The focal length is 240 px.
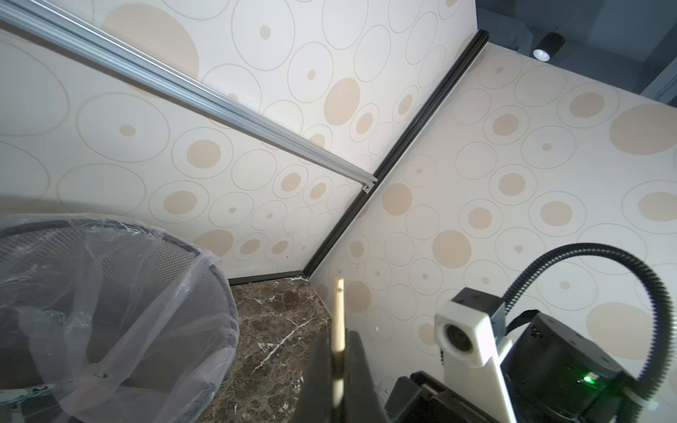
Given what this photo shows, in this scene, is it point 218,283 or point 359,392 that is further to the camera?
point 218,283

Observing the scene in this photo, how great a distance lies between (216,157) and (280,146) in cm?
13.4

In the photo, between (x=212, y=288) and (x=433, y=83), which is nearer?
(x=212, y=288)

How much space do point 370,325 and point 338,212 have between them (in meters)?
0.384

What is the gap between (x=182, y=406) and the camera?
7.74 inches

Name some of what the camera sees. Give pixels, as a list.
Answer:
- mesh bin (205, 256)

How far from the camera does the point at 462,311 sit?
0.565 ft

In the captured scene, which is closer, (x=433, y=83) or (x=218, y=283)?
(x=218, y=283)

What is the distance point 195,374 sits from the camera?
231 mm

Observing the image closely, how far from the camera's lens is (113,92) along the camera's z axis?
1.037 feet

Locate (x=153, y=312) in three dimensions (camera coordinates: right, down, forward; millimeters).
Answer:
(-239, 125, 310)

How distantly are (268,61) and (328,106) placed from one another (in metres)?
0.168

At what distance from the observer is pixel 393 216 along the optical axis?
32.03 inches

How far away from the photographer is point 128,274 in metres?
0.305

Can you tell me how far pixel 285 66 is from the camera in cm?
42.9

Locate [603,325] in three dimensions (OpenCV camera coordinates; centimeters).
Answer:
(58.4, 23.3, 51.4)

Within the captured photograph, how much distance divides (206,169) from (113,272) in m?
0.226

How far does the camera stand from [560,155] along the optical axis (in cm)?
58.5
